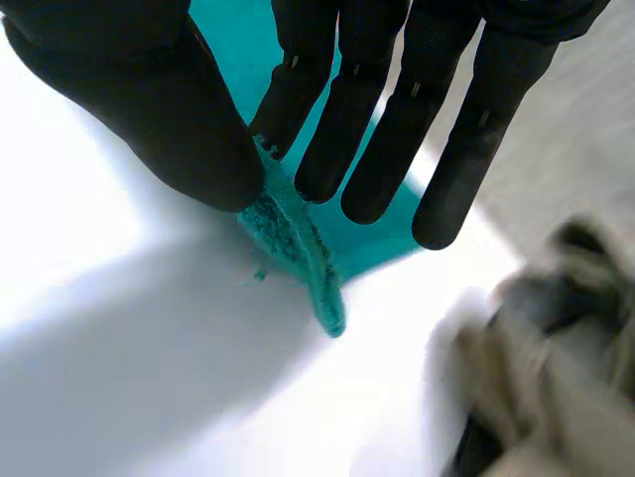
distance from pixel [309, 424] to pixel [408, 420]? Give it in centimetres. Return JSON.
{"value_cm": 7.4}
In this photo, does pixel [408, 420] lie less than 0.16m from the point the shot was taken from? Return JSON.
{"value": false}
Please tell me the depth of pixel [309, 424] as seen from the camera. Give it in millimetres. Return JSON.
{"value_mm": 185}
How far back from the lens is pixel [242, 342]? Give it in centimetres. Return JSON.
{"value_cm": 18.6}
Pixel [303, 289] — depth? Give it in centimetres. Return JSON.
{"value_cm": 22.9}
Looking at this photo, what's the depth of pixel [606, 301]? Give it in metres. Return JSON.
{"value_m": 0.223}
